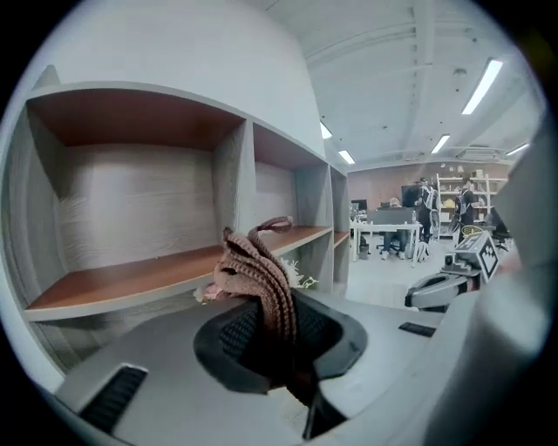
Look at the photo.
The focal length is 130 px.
- depth at the brown cloth at 260,274 (cm): 9
- depth of the spot at 210,198 (cm): 26
- the spot at 342,132 depth from viewpoint (cm): 268
- nearer of the spot at 275,171 and the spot at 388,130: spot at 275,171
- measured distance the spot at 342,132 to the brown cloth at 260,274 (cm): 377
- camera range to the spot at 329,122 (cm): 230
